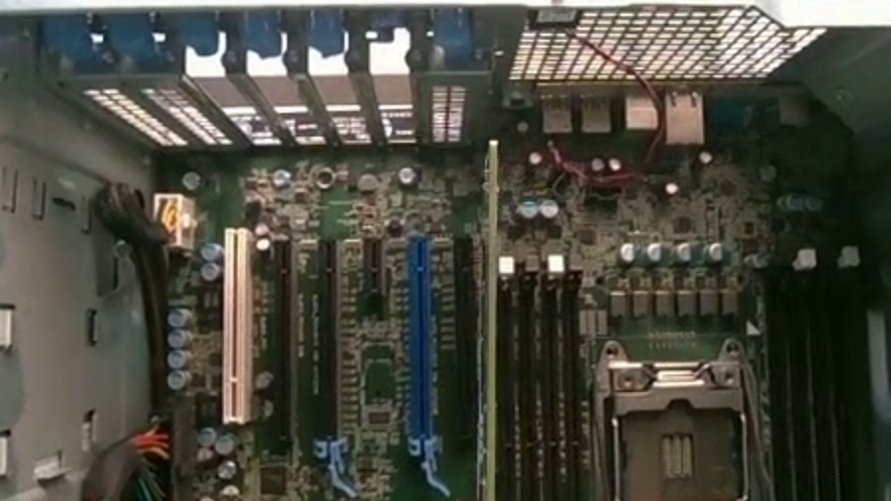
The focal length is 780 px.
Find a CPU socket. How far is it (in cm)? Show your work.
Pixel: (676, 424)
Endpoints: (596, 457), (754, 451)
Span in pixels = √((754 - 596)² + (457 - 451)²) = 158 px
Actual span ≈ 7.3 cm
Distance = focal length · actual span / span in pixels = 780 · 7.3 / 158 = 36.0 cm
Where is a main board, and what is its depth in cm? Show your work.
Pixel: (672, 339)
Endpoints: (199, 424), (863, 385)
Span in pixels = √((863 - 199)² + (424 - 385)²) = 665 px
Actual span ≈ 30.5 cm
Distance = focal length · actual span / span in pixels = 780 · 30.5 / 665 = 35.8 cm
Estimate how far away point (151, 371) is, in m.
0.354
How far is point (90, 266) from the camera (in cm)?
29.8
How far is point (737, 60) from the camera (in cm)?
31.2
